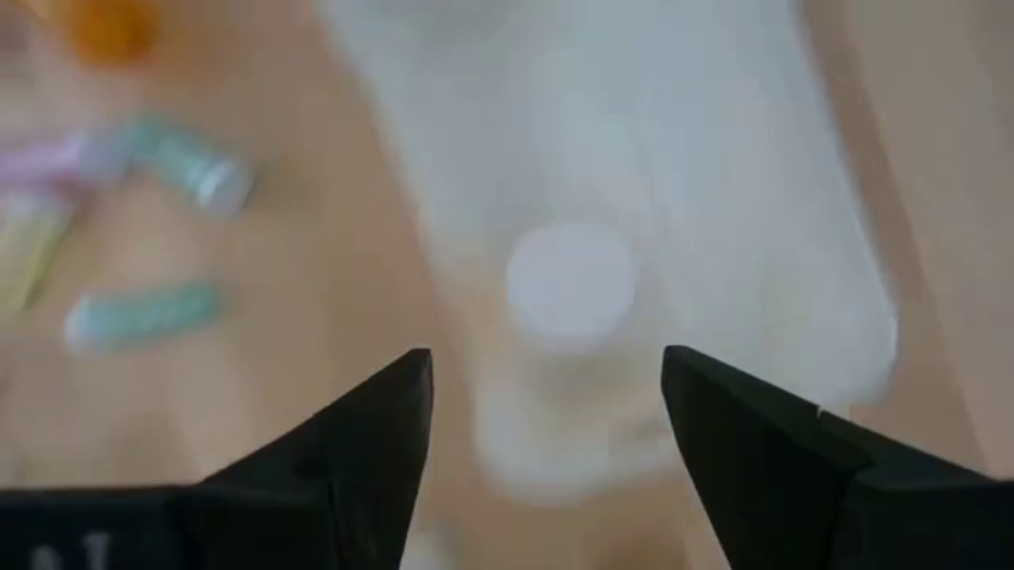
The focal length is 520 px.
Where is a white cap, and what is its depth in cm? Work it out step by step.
Pixel: (572, 268)
Edge pixels: (507, 288), (634, 288)
Span in pixels = 634 - 507 = 127 px
Real span ~ 6.1 cm
Distance from the camera = focal length * real span / span in pixels = 520 * 6.1 / 127 = 25.0 cm
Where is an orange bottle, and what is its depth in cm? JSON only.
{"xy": [106, 29], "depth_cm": 25.0}
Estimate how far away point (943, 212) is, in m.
0.232
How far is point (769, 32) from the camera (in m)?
0.233
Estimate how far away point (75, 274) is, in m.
0.285
